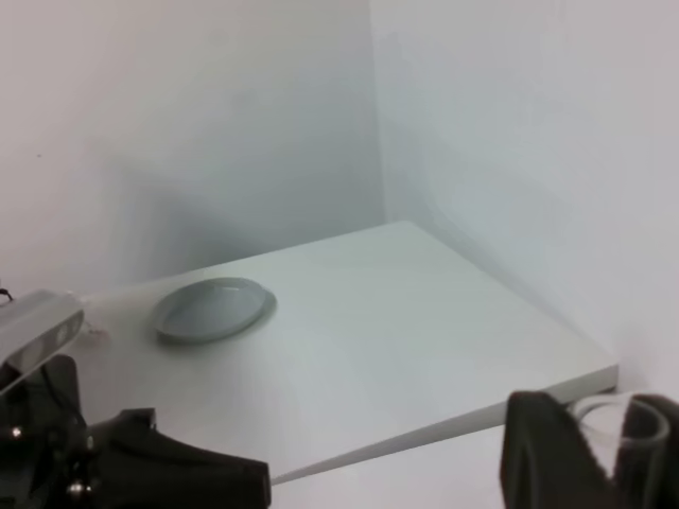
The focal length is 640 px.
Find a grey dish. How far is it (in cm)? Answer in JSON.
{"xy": [213, 306], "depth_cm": 93.9}
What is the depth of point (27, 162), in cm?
106.6
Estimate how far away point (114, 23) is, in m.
1.012
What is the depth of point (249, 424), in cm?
71.2
